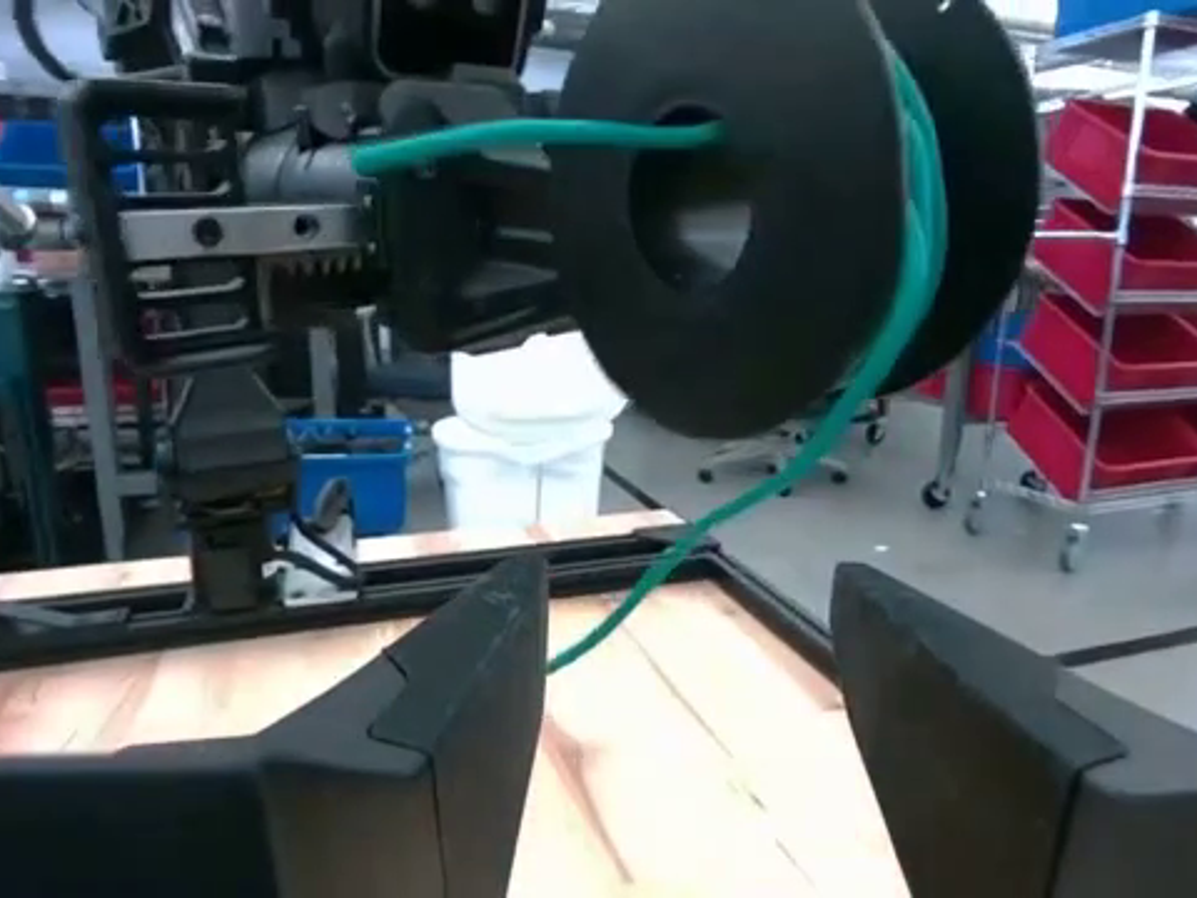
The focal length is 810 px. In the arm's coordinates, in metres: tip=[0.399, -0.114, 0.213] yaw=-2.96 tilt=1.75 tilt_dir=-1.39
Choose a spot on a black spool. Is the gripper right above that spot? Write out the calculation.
Black spool: pixel (801, 185)
Where the gripper would land: below the image
Gap right in the image: about 0.013 m
Gap up in the image: about 0.001 m
Image right, in the arm's axes = (cos(yaw), sin(yaw)) = (cos(-2.96), sin(-2.96)) = (-0.984, -0.181)
Image up, in the arm's axes = (-sin(yaw), cos(yaw)) = (0.181, -0.984)
Move = gap right * image right + gap up * image up = 0.013 * (-0.984, -0.181) + 0.001 * (0.181, -0.984) = (-0.013, -0.003) m
Target = tip + move = (0.399, -0.114) + (-0.013, -0.003) = (0.386, -0.117) m
Length of the move = sqrt((-0.013)^2 + (-0.003)^2) = 0.013 m
Lined up (within 0.02 m)? 0.013 < 0.02, so yes
